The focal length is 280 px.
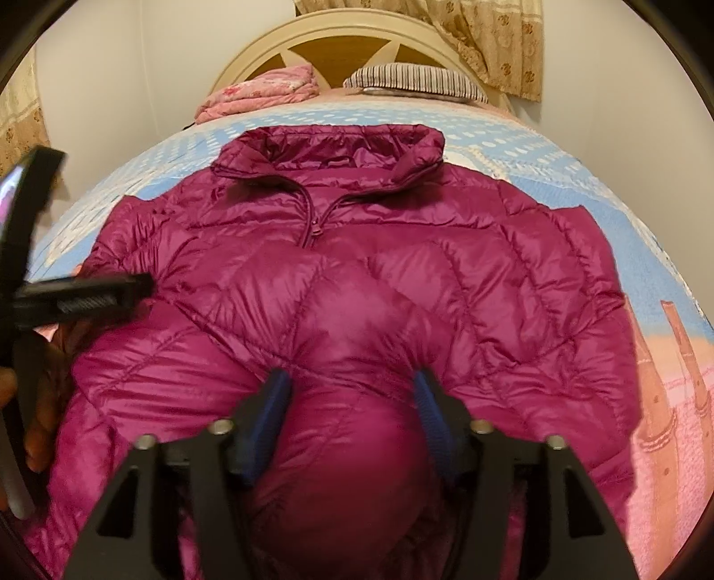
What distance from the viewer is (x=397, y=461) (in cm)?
8.5

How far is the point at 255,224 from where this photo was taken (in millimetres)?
200

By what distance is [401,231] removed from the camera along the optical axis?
17.6cm

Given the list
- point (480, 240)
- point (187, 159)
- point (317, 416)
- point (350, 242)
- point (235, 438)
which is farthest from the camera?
point (187, 159)

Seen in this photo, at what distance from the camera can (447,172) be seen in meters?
0.229

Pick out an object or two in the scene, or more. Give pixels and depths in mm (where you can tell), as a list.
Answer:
- bed [554,151]: 455 mm
- striped pillow [414,80]: 861 mm
- pink folded quilt [263,92]: 883 mm
- headboard [338,39]

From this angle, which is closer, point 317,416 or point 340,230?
point 317,416

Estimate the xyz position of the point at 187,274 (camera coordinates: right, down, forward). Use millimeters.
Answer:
(-101, -19, 151)

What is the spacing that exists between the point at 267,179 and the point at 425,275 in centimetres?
15.6

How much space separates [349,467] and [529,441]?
0.200 feet

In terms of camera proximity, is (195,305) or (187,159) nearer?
(195,305)

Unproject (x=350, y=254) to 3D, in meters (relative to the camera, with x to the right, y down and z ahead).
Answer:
(0.001, -0.030, 0.161)

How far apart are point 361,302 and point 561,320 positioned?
10.8 cm

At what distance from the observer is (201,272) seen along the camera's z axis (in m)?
0.146

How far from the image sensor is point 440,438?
0.074 metres

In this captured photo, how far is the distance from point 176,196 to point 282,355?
0.773 ft

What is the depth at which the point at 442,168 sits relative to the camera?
0.232 meters

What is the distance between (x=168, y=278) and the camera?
0.510ft
